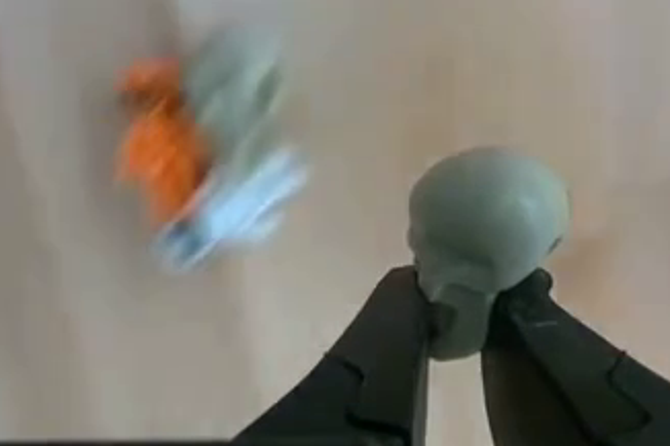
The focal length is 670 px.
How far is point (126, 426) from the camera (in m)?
0.168
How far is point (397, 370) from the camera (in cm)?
7.1
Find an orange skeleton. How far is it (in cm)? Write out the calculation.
Pixel: (165, 149)
Endpoints: (163, 60), (163, 223)
Apparent size = 223 − 60 = 163 px
Physical size ≈ 3.7 cm
Distance = focal length × physical size / apparent size = 670 × 3.7 / 163 = 15.2 cm
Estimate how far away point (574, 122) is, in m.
0.162
